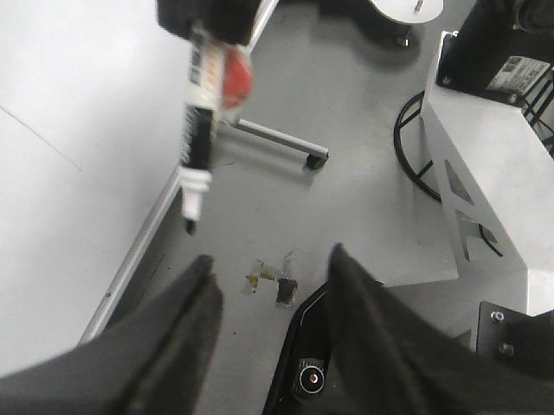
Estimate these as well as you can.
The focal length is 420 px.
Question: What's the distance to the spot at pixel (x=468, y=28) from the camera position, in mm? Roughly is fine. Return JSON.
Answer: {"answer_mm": 423}

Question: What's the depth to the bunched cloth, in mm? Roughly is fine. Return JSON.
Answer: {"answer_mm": null}

